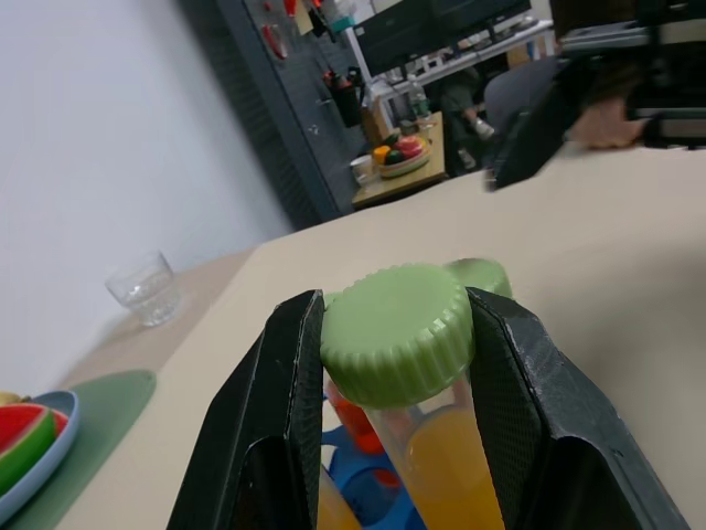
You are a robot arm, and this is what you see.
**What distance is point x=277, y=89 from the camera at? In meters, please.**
Maybe 1.010 m.

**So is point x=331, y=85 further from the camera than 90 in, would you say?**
No

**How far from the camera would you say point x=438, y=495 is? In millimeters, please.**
Its depth is about 104 mm.

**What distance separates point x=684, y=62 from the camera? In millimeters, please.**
About 161 mm from the camera.

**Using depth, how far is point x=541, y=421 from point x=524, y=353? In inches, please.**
I'd say 0.5 in.

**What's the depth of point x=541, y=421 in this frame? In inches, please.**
Roughly 2.3 in.

